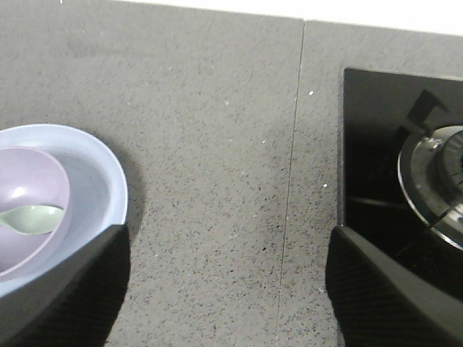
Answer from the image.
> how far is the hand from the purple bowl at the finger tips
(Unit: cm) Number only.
34.5
